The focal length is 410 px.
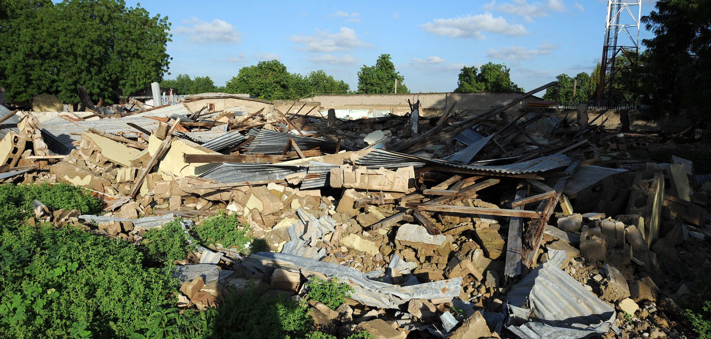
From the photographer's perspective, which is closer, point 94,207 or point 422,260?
point 422,260

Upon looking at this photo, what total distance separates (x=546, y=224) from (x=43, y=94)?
30487mm

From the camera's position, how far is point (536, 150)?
26.0 feet

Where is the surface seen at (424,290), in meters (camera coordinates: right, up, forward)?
(0.76, -1.34, 4.52)

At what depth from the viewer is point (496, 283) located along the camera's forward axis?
468 cm

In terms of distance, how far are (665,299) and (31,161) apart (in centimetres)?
1212

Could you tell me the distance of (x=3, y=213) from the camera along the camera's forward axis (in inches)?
235

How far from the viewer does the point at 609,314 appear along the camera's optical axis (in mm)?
3914

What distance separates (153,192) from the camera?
8000 mm

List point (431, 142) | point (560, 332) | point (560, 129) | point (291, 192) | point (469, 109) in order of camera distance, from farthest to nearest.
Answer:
point (469, 109) → point (560, 129) → point (431, 142) → point (291, 192) → point (560, 332)

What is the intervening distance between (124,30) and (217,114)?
2054cm

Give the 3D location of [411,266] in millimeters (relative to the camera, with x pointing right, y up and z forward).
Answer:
(722, -1260, 5293)

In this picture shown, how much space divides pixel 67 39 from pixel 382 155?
26936mm

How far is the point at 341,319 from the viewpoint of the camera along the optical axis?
404 centimetres

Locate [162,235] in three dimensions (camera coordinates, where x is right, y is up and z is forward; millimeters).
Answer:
(-2677, -918, 5672)

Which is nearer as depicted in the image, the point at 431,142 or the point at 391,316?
the point at 391,316

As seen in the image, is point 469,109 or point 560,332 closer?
point 560,332

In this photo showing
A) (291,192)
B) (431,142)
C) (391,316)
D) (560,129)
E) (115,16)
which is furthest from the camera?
(115,16)

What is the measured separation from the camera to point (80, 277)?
4.17m

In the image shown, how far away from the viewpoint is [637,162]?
8477 mm

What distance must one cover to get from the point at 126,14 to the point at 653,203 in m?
34.6

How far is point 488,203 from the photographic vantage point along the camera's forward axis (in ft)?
19.7

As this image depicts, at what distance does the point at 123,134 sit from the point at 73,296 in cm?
793
